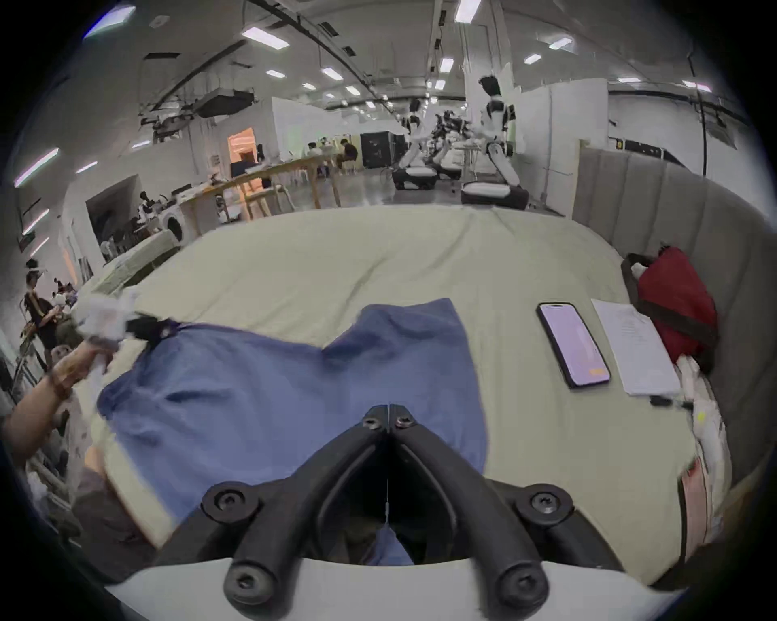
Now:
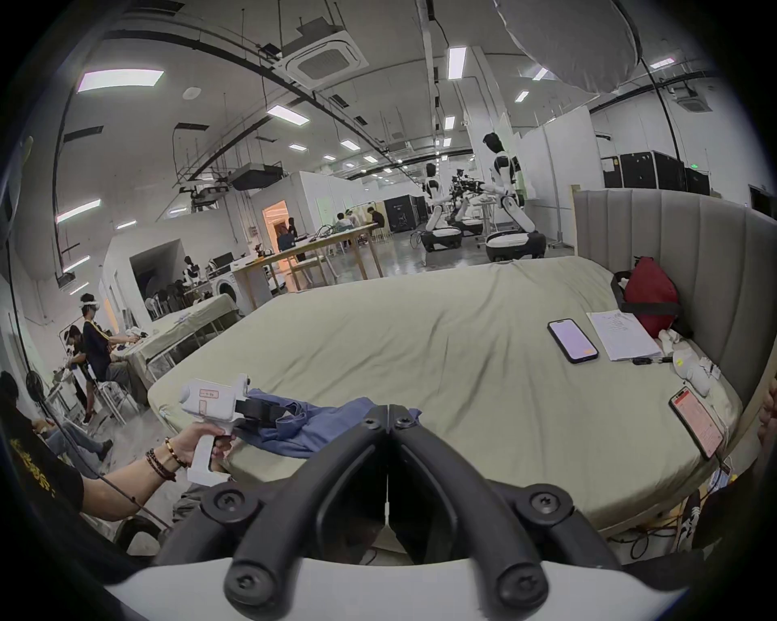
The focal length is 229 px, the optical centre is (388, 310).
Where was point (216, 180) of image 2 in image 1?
[181, 108]
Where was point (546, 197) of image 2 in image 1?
[537, 155]
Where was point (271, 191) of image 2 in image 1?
[239, 117]
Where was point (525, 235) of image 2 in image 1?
[506, 187]
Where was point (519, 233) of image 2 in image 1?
[501, 184]
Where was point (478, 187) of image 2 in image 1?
[464, 127]
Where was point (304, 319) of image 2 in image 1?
[218, 258]
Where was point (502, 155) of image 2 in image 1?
[497, 99]
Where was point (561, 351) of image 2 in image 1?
[555, 361]
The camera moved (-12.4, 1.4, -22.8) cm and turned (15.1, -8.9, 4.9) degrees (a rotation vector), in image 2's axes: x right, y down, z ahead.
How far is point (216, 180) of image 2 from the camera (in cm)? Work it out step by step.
In image 1: (181, 108)
Lens distortion: too large to triangulate
Depth: about 508.3 cm
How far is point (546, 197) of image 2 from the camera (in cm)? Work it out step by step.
In image 1: (537, 155)
Lens distortion: too large to triangulate
Depth: about 265.2 cm
